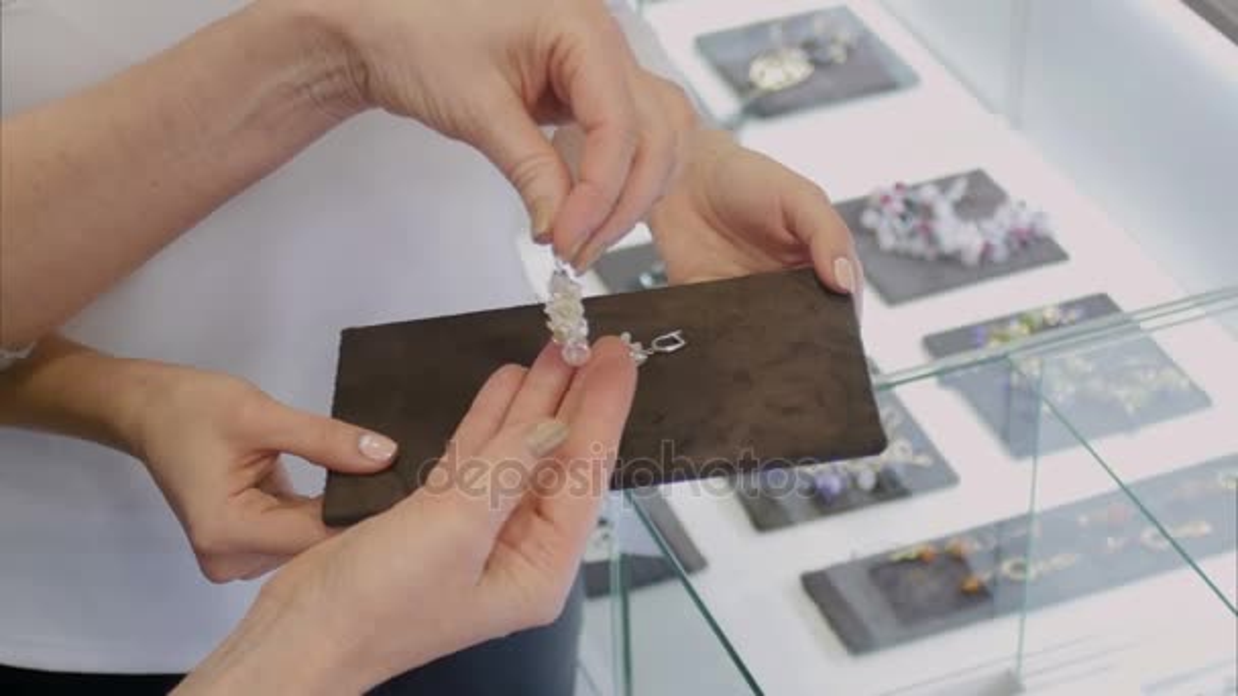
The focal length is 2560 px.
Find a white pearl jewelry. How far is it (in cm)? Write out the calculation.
Position in the image: (567, 316)
Opposite edges: (556, 259), (577, 365)
Size in the image = √((577 − 556)² + (365 − 259)²) = 108 px
Real size ≈ 4.4 cm
Depth = focal length × real size ÷ size in the image = 2560 × 4.4 ÷ 108 = 104.3 cm
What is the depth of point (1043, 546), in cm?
115.0
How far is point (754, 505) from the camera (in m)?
1.138
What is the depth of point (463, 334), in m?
1.090
